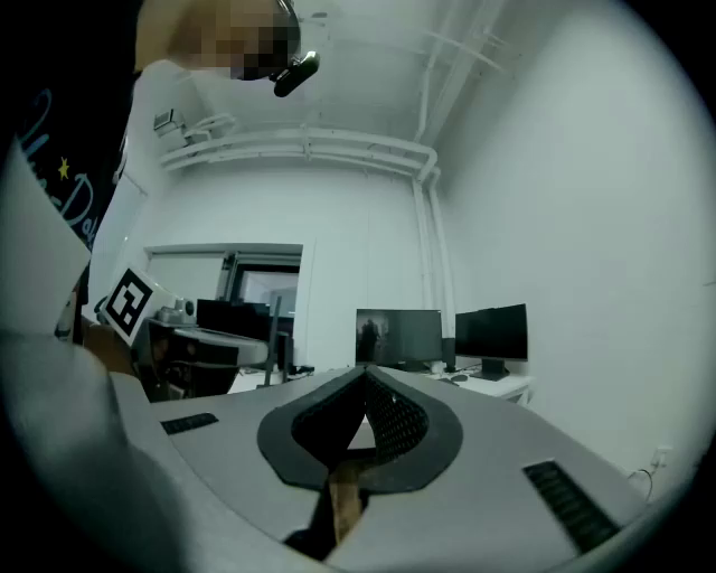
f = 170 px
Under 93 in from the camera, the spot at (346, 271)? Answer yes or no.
yes

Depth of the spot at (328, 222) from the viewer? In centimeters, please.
150.4 cm

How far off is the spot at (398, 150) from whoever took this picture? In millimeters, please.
1703 mm

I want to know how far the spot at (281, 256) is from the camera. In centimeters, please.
150.3 cm

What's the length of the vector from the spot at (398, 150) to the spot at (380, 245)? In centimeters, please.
129.6 cm

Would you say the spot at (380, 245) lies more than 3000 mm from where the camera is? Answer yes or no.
no

